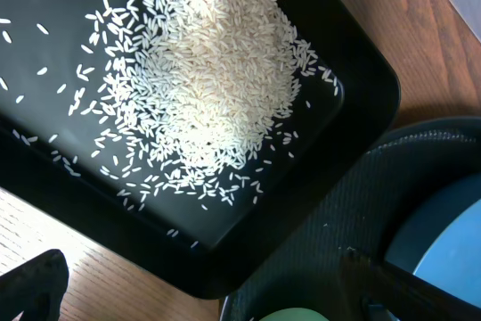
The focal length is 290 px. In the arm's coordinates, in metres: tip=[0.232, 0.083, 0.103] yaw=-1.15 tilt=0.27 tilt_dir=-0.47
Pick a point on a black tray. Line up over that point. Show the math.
Black tray: pixel (371, 98)
Going straight down, the gripper lands at: (170, 164)
Offset right in the image ≈ 0.132 m
Offset up in the image ≈ 0.046 m
Image right, in the arm's axes = (cos(yaw), sin(yaw)) = (cos(-1.15), sin(-1.15)) = (0.408, -0.913)
Image up, in the arm's axes = (-sin(yaw), cos(yaw)) = (0.913, 0.408)
Move = offset right × image right + offset up × image up = 0.132 × (0.408, -0.913) + 0.046 × (0.913, 0.408) = (0.096, -0.102) m
Goal = tip + move = (0.232, 0.083) + (0.096, -0.102) = (0.328, -0.019) m
Length of the move = √(0.096² + (-0.102)²) = 0.140 m
Already lined up (within 0.02 m)? 0.140 ≥ 0.02, so no
